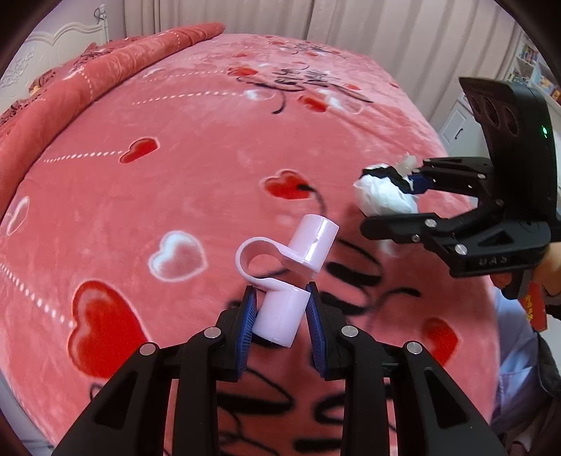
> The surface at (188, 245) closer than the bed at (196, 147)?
yes
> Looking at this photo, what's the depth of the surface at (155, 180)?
20.8 cm
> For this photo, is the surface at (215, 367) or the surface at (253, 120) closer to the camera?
the surface at (215, 367)
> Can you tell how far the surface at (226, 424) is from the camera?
9.8 cm
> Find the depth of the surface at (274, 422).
10.3 cm
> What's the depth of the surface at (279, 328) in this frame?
8.8 cm
